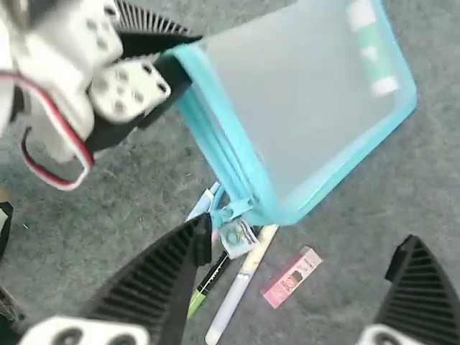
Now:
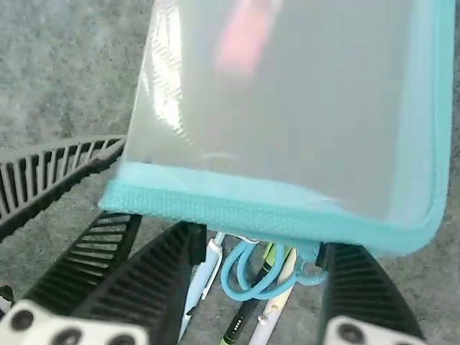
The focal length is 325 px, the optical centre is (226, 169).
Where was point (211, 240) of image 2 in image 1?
[207, 189]
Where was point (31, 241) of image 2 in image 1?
[54, 159]
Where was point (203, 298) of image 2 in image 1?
hidden
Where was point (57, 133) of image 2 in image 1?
hidden
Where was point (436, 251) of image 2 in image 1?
[374, 236]
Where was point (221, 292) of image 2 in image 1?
hidden
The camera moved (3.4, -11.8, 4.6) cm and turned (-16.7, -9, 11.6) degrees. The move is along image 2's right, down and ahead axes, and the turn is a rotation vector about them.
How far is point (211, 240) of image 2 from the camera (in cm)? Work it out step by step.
Match in image 1: (207, 189)
Lens distortion: small
With the camera's turn undone = (207, 189) rotated by (16.7, 9, -11.6) degrees = (253, 92)
Parallax in y = 92 − 240 = -148 px
Pixels from centre = 92 − 169 = -77 px
Depth = (focal length × move down − pixels from centre × move ahead) / parallax = (325 × (-11.8) − (-77) × 4.6) / (-148) = (-3835 − (-354.2)) / (-148) = -3480.8 / (-148) = 23.5 cm
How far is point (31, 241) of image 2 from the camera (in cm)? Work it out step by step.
Match in image 1: (54, 159)
Lens distortion: small
With the camera's turn undone = (54, 159) rotated by (16.7, 9, -11.6) degrees = (102, 95)
Parallax in y = 95 − 241 = -146 px
Pixels from centre = 95 − 169 = -74 px
Depth = (focal length × move down − pixels from centre × move ahead) / parallax = (325 × (-11.8) − (-74) × 4.6) / (-146) = (-3835 − (-340.4)) / (-146) = -3494.6 / (-146) = 23.9 cm
